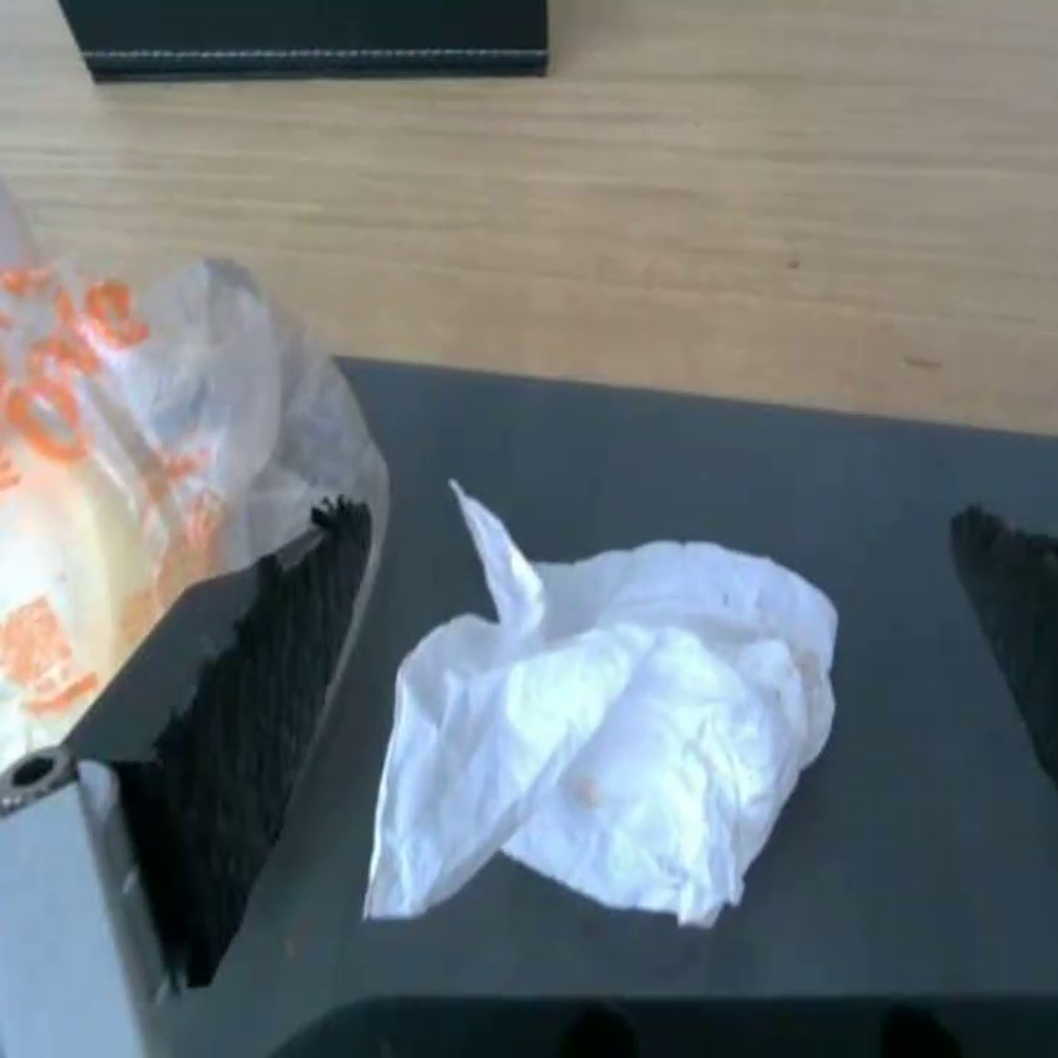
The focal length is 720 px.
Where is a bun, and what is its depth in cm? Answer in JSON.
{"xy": [63, 485], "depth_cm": 12.1}
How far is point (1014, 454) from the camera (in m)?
0.230
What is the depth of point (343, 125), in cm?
30.2
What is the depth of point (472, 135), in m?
0.302
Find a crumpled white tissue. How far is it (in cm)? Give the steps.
Position in the image: (623, 720)
Edges: (396, 696), (793, 791)
Apparent span = sqrt((793 - 396)^2 + (791 - 696)^2) = 408 px
Real span ≈ 8.1 cm
Distance = focal length * real span / apparent span = 720 * 8.1 / 408 = 14.3 cm
